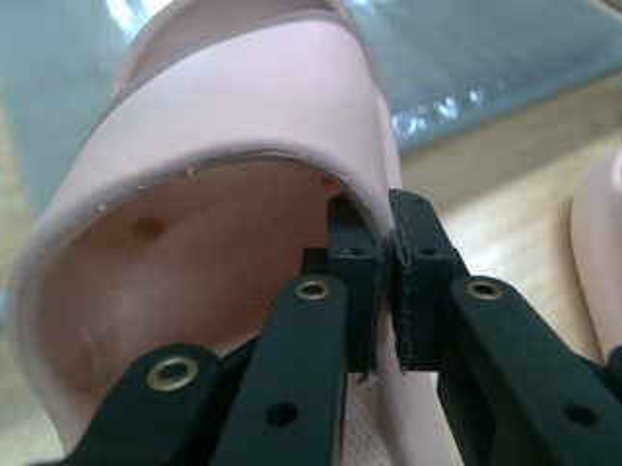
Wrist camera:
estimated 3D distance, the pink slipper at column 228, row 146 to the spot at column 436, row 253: 0.047 m.
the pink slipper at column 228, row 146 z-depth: 0.088 m.
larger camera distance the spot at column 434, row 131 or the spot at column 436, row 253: The spot at column 434, row 131.
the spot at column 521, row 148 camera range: 0.239 m.
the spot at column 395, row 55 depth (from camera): 0.282 m.
